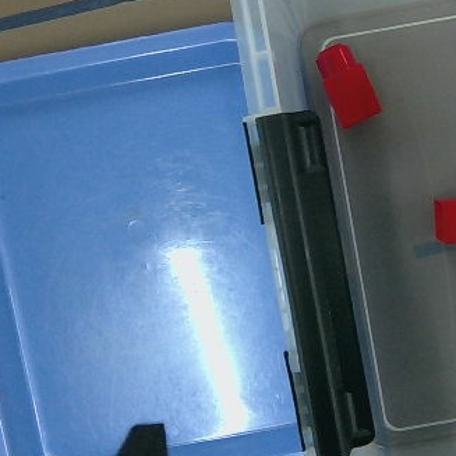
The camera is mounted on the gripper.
**the depth at the red block at (350, 92)? In cm, please.**
Depth: 46 centimeters.

